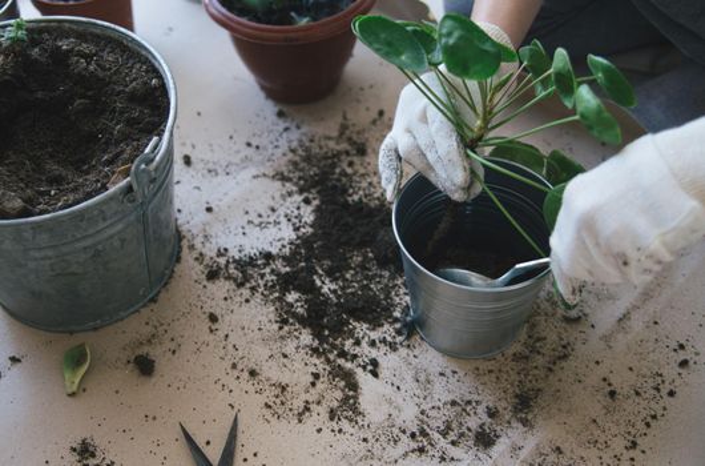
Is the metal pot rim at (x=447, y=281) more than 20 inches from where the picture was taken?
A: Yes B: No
A: Yes
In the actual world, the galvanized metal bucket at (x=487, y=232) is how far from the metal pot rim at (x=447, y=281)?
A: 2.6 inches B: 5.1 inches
B: 5.1 inches
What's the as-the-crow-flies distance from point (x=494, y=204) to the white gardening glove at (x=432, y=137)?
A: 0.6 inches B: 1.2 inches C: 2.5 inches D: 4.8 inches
D: 4.8 inches
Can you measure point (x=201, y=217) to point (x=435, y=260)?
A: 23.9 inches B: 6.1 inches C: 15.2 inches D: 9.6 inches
D: 9.6 inches
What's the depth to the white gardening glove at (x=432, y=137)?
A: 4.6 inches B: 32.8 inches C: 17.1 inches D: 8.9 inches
B: 32.8 inches
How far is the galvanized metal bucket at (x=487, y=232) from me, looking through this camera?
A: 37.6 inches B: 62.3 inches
A: 37.6 inches
